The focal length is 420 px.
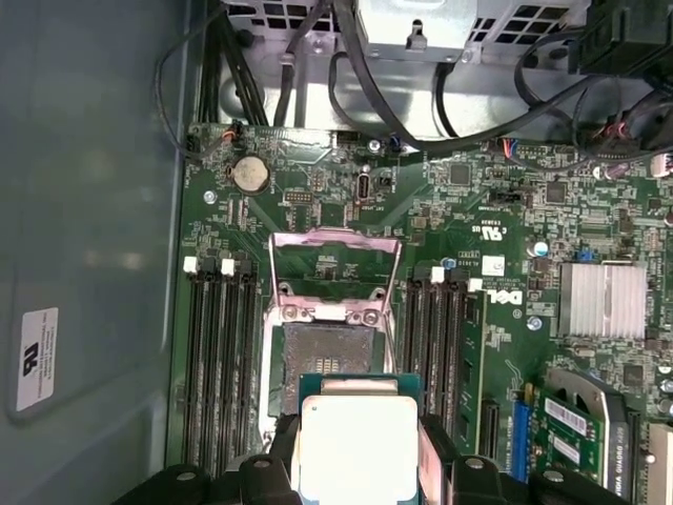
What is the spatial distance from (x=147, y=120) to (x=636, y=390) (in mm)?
312

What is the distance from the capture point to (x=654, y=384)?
0.812 feet

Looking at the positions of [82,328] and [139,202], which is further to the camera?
[139,202]

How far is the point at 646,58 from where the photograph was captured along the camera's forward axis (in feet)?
0.62

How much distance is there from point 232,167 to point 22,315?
0.14 meters

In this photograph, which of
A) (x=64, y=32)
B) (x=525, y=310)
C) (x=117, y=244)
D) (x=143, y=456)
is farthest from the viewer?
(x=525, y=310)

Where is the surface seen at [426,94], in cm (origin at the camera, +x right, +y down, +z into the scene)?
(5.8, -10.4, 26.4)

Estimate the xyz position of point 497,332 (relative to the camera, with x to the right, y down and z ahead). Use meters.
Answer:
(0.097, 0.044, 0.247)

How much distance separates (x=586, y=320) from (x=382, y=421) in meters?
0.15

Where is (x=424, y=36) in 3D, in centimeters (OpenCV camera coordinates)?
(3.6, -9.0, 16.8)

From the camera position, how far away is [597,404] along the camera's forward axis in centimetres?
18.2

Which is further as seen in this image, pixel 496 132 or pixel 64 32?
pixel 496 132

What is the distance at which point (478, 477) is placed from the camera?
3.98 inches

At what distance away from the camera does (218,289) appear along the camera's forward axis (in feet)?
0.79

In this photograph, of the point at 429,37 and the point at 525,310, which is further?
the point at 525,310

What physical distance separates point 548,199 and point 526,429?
0.444 ft

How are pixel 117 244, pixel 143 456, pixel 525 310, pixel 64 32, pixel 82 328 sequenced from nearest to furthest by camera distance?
pixel 64 32 < pixel 82 328 < pixel 117 244 < pixel 143 456 < pixel 525 310

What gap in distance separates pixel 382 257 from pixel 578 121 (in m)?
0.15

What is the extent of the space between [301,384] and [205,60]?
0.702 feet

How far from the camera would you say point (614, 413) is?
0.18m

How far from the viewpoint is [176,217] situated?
0.24 metres

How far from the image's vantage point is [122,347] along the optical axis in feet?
0.62

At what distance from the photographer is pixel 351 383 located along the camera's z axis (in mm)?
160
